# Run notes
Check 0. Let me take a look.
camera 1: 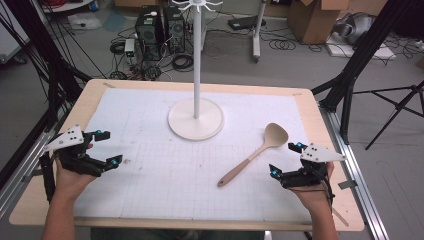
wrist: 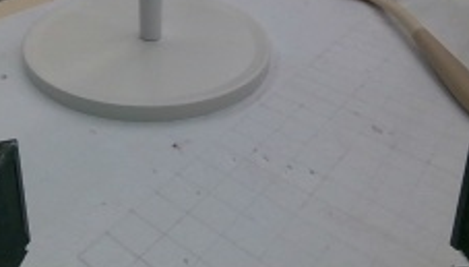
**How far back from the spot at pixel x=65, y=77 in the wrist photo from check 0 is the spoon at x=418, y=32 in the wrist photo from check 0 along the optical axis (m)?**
0.116

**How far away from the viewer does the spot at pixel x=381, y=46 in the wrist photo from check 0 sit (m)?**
0.456

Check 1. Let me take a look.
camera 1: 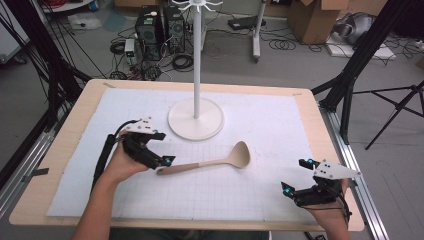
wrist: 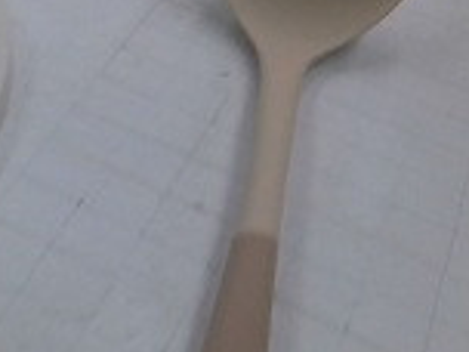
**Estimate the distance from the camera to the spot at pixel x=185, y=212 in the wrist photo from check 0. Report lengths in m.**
0.252

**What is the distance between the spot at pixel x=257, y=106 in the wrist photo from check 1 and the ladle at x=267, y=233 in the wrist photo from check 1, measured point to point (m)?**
0.067

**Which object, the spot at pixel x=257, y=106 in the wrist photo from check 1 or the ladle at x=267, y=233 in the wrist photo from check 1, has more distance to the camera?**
spot at pixel x=257, y=106 in the wrist photo from check 1

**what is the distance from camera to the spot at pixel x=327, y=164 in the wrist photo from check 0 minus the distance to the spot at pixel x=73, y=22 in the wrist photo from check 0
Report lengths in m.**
-0.098

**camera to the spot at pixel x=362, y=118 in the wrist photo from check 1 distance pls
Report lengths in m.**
0.287

